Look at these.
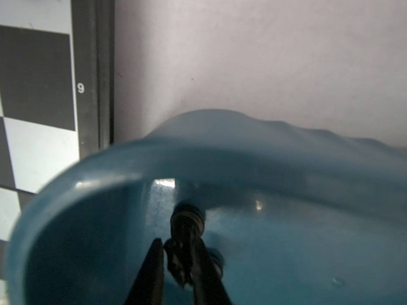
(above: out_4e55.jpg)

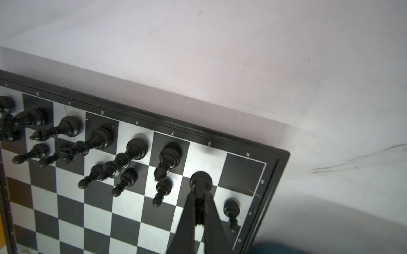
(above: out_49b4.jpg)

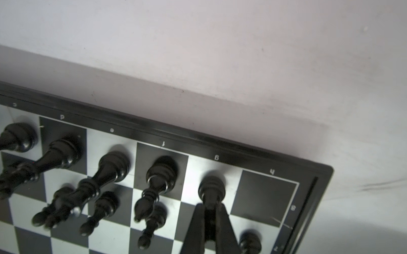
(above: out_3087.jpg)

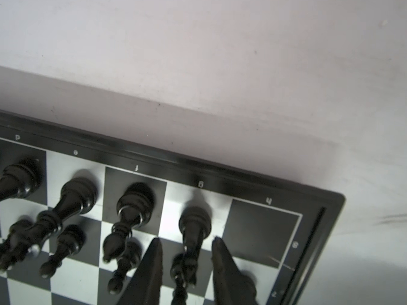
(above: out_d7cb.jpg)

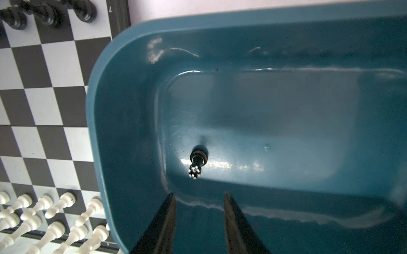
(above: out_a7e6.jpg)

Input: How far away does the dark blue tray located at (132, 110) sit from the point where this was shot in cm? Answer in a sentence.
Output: I'd say 11.2 cm.
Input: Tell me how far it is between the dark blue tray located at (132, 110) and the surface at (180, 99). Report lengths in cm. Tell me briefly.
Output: About 4.4 cm.
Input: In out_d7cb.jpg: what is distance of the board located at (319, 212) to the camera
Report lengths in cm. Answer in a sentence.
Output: The depth is 11.1 cm.
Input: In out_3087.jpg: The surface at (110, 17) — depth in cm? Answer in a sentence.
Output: The camera is 11.1 cm from the surface at (110, 17).
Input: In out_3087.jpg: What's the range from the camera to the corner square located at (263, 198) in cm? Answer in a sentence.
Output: It's about 11.5 cm away.
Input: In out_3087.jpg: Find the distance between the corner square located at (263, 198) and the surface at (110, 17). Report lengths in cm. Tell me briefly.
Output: roughly 15.2 cm
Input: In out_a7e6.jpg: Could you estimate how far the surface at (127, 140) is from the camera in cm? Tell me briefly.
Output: Looks like 11.0 cm.
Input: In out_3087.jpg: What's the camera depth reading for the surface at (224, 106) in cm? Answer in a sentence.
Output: It's 11.9 cm away.
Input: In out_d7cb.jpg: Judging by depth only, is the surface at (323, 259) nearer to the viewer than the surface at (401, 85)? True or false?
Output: False.
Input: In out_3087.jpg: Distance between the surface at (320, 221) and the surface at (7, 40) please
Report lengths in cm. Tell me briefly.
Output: Around 27.4 cm.
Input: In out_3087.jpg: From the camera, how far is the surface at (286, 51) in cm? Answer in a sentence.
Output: I'd estimate 10.2 cm.
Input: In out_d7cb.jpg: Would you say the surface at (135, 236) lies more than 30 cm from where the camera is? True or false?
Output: False.
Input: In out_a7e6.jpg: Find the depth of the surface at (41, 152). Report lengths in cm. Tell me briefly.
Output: 16.0 cm or so.
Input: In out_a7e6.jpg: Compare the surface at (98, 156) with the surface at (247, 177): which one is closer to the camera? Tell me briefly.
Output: The surface at (98, 156), by the look of it.
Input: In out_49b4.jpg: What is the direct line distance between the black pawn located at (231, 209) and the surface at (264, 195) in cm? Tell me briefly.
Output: 3.4 cm or so.
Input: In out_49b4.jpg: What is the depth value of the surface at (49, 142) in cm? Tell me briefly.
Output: Roughly 15.4 cm.
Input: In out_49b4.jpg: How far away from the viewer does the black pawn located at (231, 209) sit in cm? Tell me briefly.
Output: Roughly 13.5 cm from the viewpoint.
